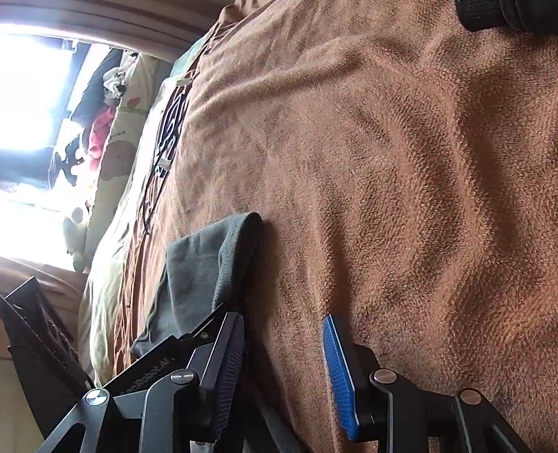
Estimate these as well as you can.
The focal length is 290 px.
depth check: pixel column 48, row 117 beyond pixel column 418, row 414?
yes
Using depth, how far is pixel column 41, row 185 from pixel column 166, row 367? (in cm) Number only.
180
Taking pixel column 166, row 367 as the reference, how far behind it is pixel column 163, row 77 in depth? (in cm) Number only.
106
Q: distance between pixel column 114, row 213 and pixel column 145, row 53? (in cm) Number only.
79
Looking at this photo, what's the depth of pixel column 114, row 213? (in cm) Number only.
134
What is the true 3D distance from pixel column 48, row 117 to pixel column 418, row 414? (in cm) Number only.
251
Which of pixel column 145, row 53 and pixel column 41, row 185 is at the front, depth-wise?
pixel column 145, row 53
